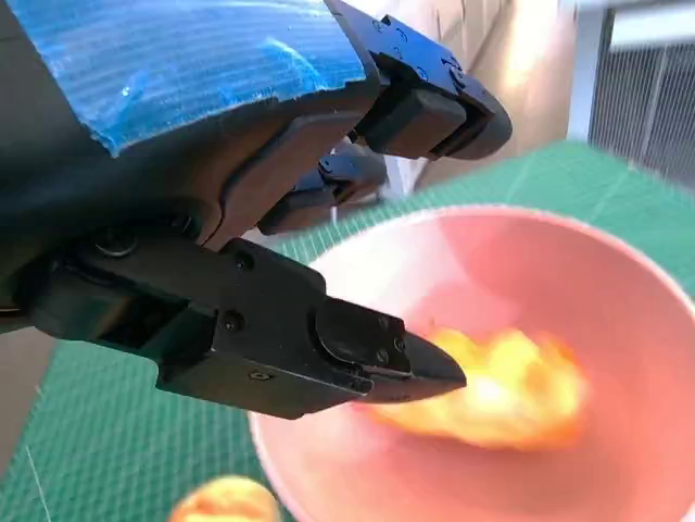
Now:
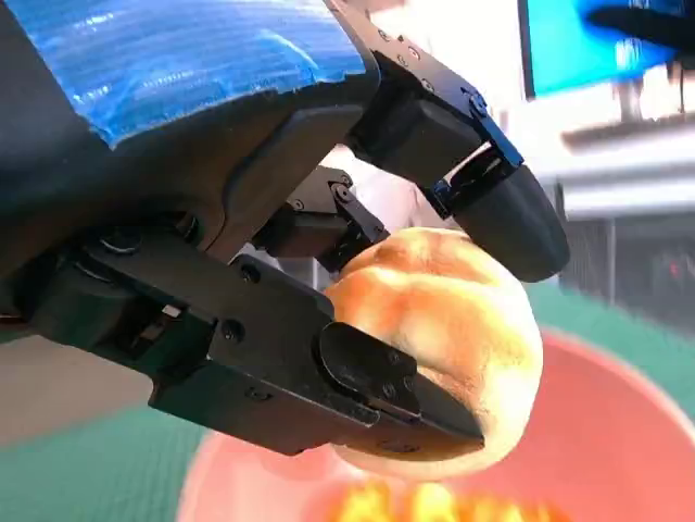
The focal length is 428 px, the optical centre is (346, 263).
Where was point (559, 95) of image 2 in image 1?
out of view
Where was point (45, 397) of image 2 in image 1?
hidden
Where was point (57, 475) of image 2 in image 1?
hidden
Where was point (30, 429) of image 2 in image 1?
hidden
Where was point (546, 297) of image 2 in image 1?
[577, 158]
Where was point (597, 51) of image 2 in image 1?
out of view
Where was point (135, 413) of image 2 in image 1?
hidden
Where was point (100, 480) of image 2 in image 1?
hidden
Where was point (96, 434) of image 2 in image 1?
hidden
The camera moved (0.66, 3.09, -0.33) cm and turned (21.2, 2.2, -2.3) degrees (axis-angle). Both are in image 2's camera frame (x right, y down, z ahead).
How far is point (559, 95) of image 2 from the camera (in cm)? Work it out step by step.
Same point in image 1: out of view, so can't triangulate
Depth by eye ~ 86.2 cm
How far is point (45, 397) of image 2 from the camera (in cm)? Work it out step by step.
Same point in image 1: hidden, so can't triangulate
Depth by eye ~ 43.5 cm
